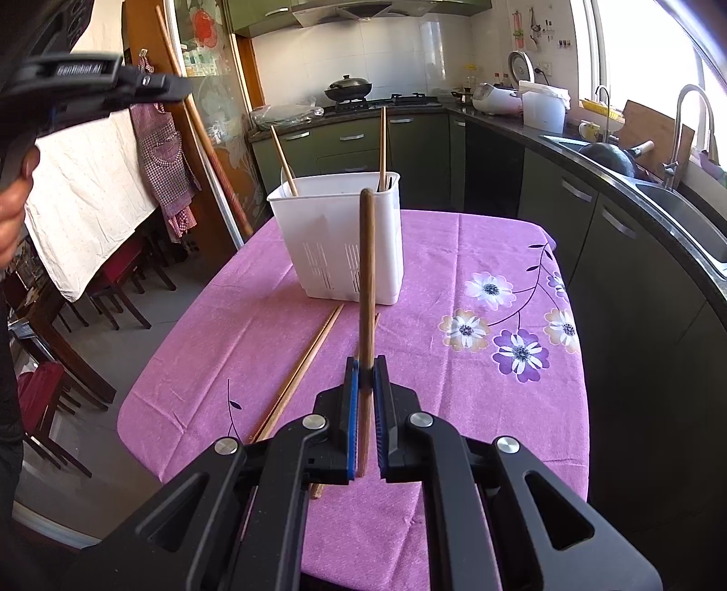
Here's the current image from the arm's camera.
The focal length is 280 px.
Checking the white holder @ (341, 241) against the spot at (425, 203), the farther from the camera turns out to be the spot at (425, 203).
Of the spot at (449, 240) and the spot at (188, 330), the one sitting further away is the spot at (449, 240).
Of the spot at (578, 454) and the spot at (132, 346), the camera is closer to the spot at (578, 454).
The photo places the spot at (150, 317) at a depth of 159.7 cm.
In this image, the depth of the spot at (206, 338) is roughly 37.0 cm.
